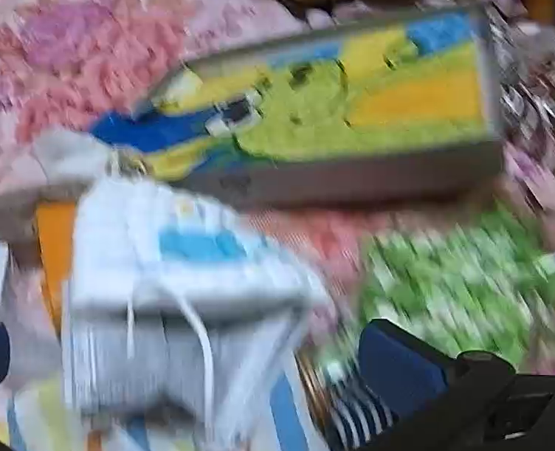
What's the depth to the spot at 530,159? Answer: 339 mm.
distance camera the spot at 488,139 Answer: 304 mm.
Who's closer to the camera, the spot at 158,123 or the spot at 57,264? Answer: The spot at 57,264.
